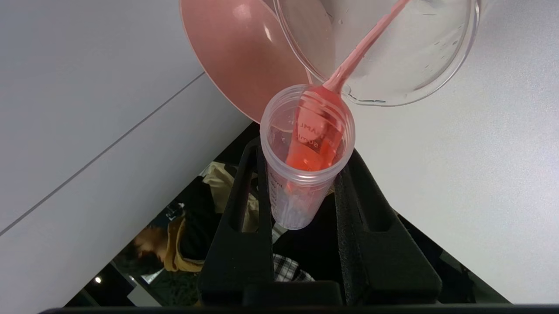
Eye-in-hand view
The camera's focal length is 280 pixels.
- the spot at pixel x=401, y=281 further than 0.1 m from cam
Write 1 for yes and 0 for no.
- 0
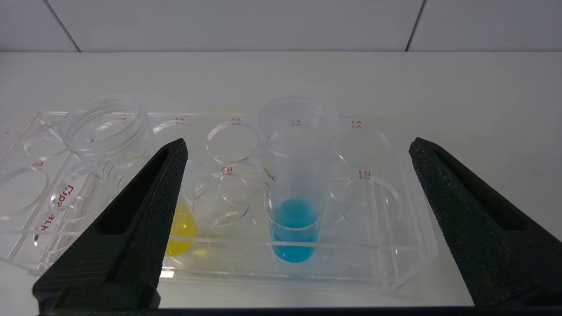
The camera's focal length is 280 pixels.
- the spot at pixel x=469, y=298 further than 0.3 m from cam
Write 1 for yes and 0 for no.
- 0
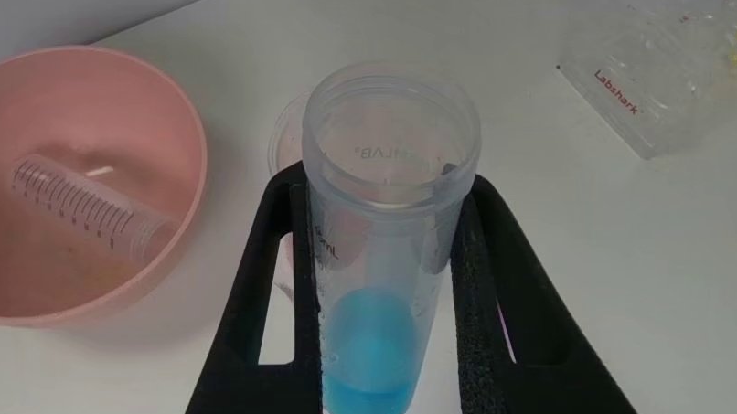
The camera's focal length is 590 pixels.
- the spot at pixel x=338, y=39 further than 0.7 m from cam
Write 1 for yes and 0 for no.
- 0
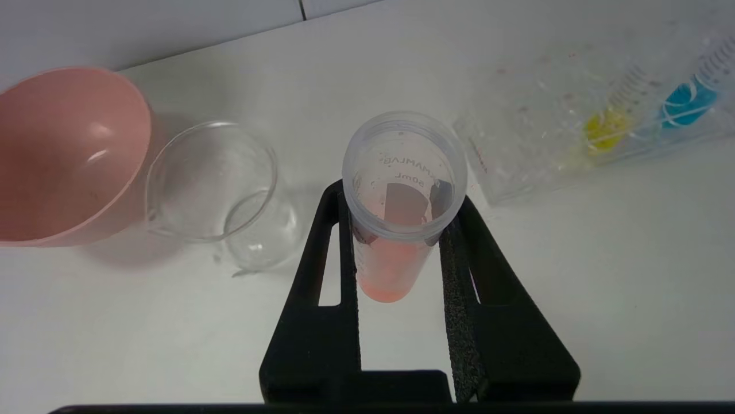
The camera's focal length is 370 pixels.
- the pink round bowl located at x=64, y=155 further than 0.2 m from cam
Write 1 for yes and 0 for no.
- 1
